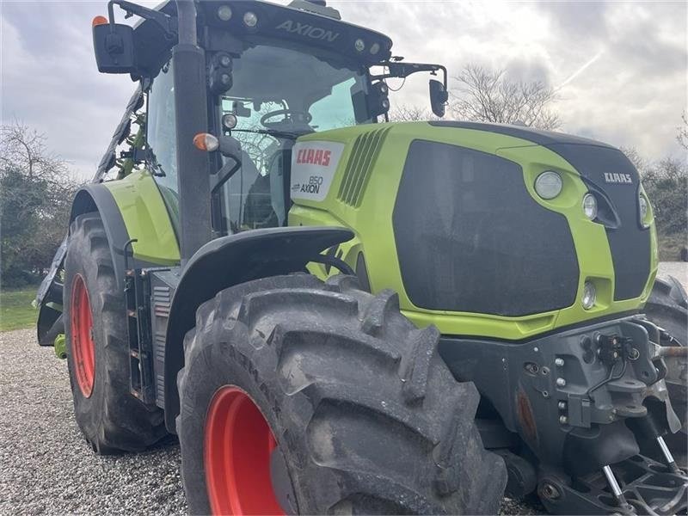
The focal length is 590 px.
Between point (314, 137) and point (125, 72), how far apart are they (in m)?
0.92

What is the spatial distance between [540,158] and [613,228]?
0.38m

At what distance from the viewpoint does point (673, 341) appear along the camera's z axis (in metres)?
2.88

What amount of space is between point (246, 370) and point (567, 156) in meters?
1.39

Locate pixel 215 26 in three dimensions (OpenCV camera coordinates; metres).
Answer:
(-0.64, -1.15, 2.91)

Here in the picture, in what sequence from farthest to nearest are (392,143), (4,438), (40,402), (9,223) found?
(9,223) → (40,402) → (4,438) → (392,143)

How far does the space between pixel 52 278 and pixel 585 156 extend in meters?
4.20

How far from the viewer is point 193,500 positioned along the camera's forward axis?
7.62ft

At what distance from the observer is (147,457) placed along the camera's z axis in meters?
3.76

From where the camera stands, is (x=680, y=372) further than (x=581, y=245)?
Yes

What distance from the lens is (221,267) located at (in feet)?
7.83

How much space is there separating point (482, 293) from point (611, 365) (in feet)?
1.67

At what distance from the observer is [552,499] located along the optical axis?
2268 millimetres

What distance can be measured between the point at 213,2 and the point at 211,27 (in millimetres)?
120

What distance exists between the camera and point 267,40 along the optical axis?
3.08 m

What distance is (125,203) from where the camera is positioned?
3.57 metres

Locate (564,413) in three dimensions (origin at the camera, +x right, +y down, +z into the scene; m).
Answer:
(0.77, 0.54, 2.05)

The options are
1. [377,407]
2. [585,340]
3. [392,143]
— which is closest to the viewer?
[377,407]

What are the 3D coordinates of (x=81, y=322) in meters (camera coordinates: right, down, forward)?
(-1.93, 0.48, 4.31)

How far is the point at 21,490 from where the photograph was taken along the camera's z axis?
11.4ft

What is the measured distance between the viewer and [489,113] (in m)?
18.6

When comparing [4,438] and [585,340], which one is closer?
[585,340]

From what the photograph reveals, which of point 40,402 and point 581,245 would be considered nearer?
point 581,245
